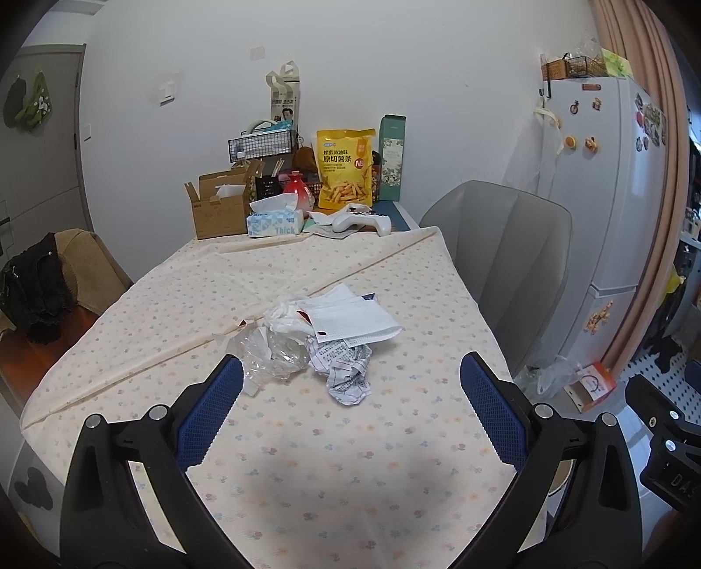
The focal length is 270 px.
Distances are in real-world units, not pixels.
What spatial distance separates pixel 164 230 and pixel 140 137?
531 millimetres

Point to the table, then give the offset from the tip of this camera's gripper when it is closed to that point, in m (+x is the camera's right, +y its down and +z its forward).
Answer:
(307, 460), offset (-0.038, 0.125, 0.068)

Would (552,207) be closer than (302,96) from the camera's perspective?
Yes

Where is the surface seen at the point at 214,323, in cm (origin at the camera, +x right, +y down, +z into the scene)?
(-19.4, 6.2, 34.6)

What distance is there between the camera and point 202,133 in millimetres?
931

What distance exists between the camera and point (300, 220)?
0.68 metres

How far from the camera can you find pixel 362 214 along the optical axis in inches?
27.03

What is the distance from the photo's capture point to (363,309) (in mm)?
310

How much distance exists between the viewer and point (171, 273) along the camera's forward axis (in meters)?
0.50

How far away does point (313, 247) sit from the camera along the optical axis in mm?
598

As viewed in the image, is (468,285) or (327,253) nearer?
(327,253)

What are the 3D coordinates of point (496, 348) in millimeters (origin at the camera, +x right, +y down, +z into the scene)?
(198, 92, 319)

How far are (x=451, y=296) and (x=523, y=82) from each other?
118.2 cm

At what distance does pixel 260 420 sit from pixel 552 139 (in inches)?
53.46

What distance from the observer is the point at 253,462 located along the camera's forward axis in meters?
0.19

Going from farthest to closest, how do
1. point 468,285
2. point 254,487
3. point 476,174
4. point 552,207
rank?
point 476,174, point 468,285, point 552,207, point 254,487

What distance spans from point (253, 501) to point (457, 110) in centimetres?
129.1

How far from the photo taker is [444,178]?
1056 millimetres
